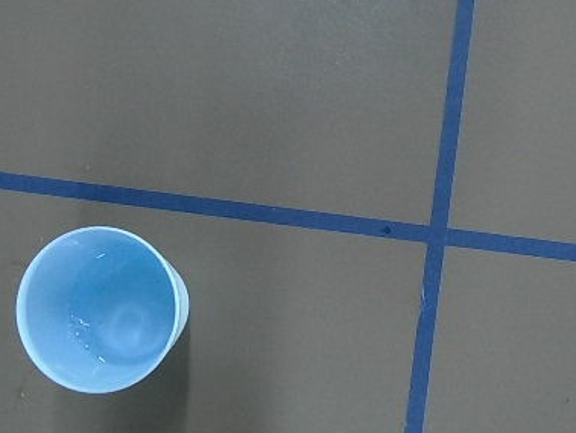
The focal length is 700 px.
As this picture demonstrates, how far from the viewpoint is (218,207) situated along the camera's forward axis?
415 mm

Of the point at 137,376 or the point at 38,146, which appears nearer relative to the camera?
the point at 137,376

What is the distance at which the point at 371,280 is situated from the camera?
408 mm

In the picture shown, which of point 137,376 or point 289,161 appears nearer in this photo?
point 137,376

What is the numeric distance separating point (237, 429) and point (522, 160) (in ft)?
0.748

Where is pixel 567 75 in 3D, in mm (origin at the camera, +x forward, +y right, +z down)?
(414, 165, -83)

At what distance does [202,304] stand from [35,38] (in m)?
0.190

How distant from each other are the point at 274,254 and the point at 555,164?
0.566ft

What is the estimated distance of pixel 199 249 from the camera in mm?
413

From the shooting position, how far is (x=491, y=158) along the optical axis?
412 mm

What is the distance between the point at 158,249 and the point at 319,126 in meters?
0.120

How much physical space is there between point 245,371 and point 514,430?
158 mm

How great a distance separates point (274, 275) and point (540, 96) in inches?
7.42

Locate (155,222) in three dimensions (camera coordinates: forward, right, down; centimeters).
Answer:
(41.6, -7.8, 0.4)

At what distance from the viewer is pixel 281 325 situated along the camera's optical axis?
1.338ft

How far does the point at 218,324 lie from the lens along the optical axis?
409 mm

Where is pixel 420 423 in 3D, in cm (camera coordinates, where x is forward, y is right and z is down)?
(40.0, 7.6, 11.9)

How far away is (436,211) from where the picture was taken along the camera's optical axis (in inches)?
16.15

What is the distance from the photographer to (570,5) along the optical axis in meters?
0.418

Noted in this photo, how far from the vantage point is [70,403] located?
0.408 meters
